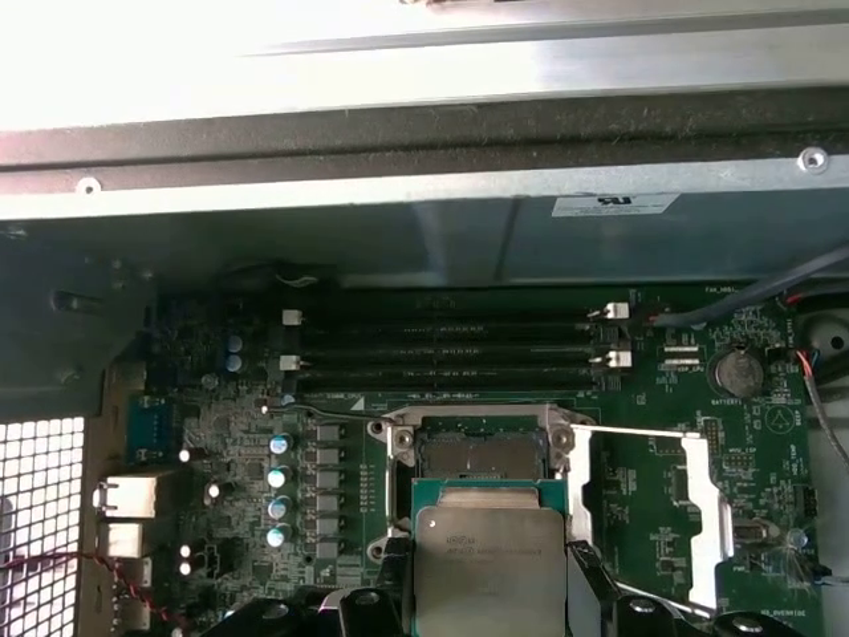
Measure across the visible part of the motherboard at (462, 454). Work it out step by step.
Physical span ≈ 30.4 cm
Endpoints: (128, 449), (808, 461)
Span in pixels = √((808 - 128)² + (461 - 449)²) = 680 px
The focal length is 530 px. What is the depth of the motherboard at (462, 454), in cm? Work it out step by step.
Distance = focal length · physical span / span in pixels = 530 · 30.4 / 680 = 23.7 cm
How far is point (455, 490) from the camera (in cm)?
16.4
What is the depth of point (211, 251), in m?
0.189
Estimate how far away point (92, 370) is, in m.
0.197
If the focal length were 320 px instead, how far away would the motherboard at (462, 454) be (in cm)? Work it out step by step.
Distance = focal length · physical span / span in pixels = 320 · 30.4 / 680 = 14.3 cm
